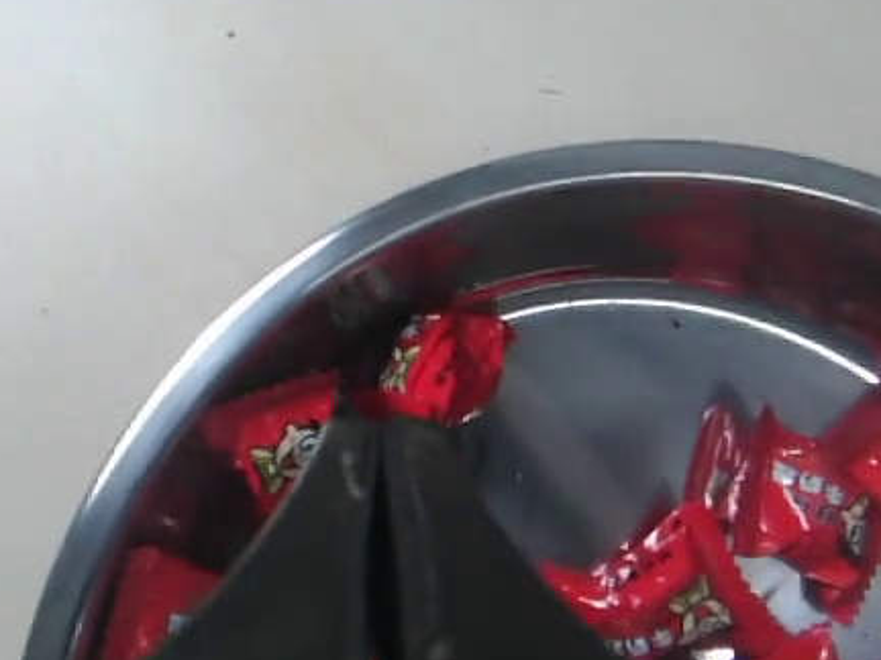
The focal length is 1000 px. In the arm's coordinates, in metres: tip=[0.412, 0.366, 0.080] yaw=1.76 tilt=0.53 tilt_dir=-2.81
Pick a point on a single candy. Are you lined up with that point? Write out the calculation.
Single candy: at (441, 363)
Where the gripper would land: (415, 450)
Gap right in the picture ≈ 0.005 m
Gap up in the picture ≈ 0.017 m
Picture right, in the arm's axes = (cos(yaw), sin(yaw)) = (cos(1.76), sin(1.76)) = (-0.188, 0.982)
Picture up, in the arm's axes = (-sin(yaw), cos(yaw)) = (-0.982, -0.188)
Move = gap right * picture right + gap up * picture up = 0.005 * (-0.188, 0.982) + 0.017 * (-0.982, -0.188) = (-0.018, 0.002) m
Goal = tip + move = (0.412, 0.366) + (-0.018, 0.002) = (0.394, 0.368) m
Distance to move = sqrt((-0.018)^2 + 0.002^2) = 0.018 m
Lined up (within 0.02 m)? 0.018 < 0.02, so yes
